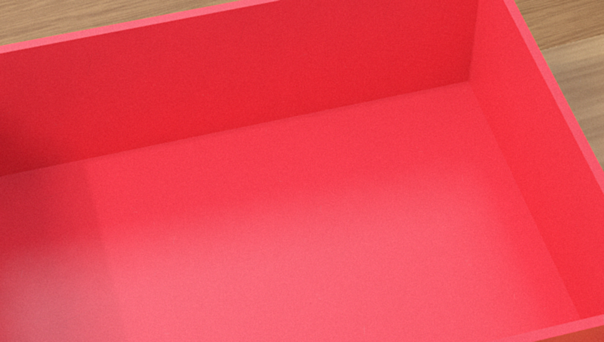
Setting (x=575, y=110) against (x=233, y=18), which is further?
(x=575, y=110)

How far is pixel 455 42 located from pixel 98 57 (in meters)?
0.170

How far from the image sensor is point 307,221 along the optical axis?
67.8 centimetres

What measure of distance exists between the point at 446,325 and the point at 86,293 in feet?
0.510

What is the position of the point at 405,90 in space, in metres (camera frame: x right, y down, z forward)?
(0.050, -0.039, 0.725)

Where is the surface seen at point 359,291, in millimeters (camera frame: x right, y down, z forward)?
(25, 52, 653)

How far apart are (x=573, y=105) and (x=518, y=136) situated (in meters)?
0.066

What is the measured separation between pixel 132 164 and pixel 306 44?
9.8 centimetres

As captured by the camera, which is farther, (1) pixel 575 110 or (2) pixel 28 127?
(1) pixel 575 110

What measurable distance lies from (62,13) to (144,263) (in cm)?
131.4

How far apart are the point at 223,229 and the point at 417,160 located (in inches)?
3.83

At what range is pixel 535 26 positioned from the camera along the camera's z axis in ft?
6.300

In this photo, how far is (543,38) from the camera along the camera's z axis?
190.6 cm

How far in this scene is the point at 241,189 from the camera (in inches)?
27.14

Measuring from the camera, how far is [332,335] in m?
0.638

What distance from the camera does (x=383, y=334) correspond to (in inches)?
25.16

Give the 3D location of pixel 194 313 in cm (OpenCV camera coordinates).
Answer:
(-4.6, 6.1, 64.5)

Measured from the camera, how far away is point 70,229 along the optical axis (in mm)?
674

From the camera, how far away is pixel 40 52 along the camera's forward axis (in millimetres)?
642

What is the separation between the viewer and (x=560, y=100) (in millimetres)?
620
